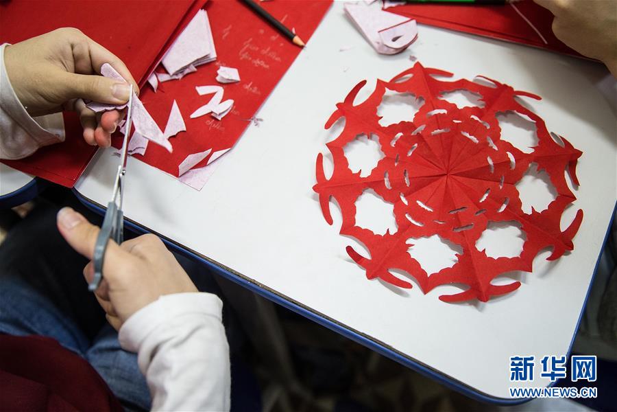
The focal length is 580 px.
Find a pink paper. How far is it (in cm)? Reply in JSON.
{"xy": [136, 114], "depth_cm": 49.5}
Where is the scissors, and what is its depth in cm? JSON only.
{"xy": [112, 210], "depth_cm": 42.9}
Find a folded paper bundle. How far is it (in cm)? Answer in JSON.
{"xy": [191, 47], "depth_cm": 56.5}
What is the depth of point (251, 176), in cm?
51.1
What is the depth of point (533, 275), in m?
0.477
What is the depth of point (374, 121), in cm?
53.1
